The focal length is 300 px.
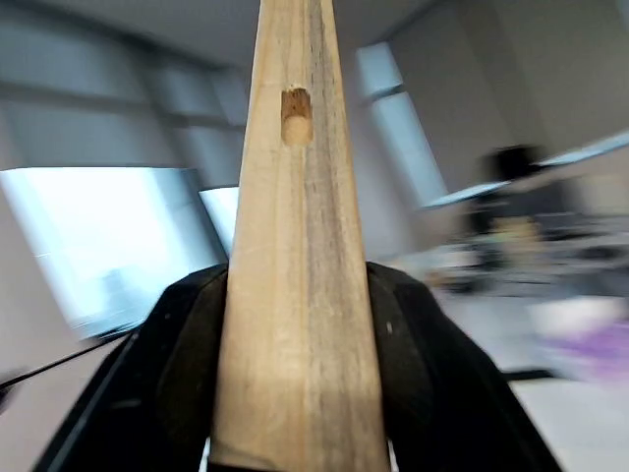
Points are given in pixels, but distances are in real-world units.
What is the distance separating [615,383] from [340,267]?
0.58 metres

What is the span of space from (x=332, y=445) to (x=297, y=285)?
0.119 feet

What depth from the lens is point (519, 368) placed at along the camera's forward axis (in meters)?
0.53

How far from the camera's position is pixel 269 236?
8.4 centimetres

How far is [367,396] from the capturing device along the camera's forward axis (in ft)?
0.22

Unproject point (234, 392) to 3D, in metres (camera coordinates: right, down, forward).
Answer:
(-0.017, 0.032, 0.069)

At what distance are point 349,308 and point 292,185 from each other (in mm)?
41

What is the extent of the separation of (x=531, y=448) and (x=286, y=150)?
89 millimetres

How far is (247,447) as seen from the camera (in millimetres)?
64

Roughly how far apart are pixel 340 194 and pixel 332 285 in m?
0.03

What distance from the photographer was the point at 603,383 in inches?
16.91

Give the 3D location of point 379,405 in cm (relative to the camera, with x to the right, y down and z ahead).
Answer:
(1.6, 3.4, 6.6)

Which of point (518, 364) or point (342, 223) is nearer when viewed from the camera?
point (342, 223)

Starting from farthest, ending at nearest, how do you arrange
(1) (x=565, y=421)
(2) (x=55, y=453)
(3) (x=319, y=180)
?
(1) (x=565, y=421)
(3) (x=319, y=180)
(2) (x=55, y=453)

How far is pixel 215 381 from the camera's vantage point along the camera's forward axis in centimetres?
7.3

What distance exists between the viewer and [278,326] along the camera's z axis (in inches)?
2.89

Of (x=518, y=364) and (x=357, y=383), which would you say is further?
(x=518, y=364)

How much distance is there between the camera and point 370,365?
69 mm

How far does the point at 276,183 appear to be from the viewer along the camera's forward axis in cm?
9.1

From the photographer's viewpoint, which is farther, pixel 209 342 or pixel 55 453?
pixel 209 342

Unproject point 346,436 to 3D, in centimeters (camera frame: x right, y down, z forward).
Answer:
(0.9, 3.9, 6.4)

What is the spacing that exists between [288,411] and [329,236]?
4.4 cm

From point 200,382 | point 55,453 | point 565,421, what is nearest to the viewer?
point 55,453
